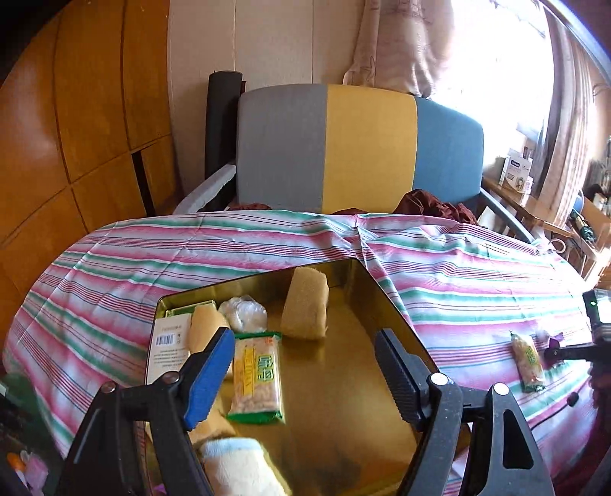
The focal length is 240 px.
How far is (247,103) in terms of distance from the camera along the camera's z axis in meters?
0.811

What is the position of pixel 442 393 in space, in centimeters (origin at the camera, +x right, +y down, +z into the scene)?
(4.8, 4.4, 6.2)

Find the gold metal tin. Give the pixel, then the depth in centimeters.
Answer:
(386, 301), 26.4 centimeters

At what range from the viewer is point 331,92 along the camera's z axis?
2.495ft

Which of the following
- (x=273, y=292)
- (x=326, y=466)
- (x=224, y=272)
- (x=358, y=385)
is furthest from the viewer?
(x=224, y=272)

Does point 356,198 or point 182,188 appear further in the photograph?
point 182,188

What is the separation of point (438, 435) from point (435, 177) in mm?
1054

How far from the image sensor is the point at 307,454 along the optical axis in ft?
0.576

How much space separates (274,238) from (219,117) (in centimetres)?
83.7

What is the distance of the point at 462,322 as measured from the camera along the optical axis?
293mm

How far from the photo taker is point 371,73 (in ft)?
2.522

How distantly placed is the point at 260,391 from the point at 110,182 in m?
1.029

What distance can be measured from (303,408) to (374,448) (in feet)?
0.291

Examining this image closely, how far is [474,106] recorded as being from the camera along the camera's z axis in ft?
2.727

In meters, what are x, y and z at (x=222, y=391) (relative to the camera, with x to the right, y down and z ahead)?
(-0.090, 0.139, 0.224)

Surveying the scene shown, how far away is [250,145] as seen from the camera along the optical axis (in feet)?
2.889

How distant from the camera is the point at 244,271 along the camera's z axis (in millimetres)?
380

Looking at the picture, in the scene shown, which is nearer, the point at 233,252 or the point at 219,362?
the point at 219,362
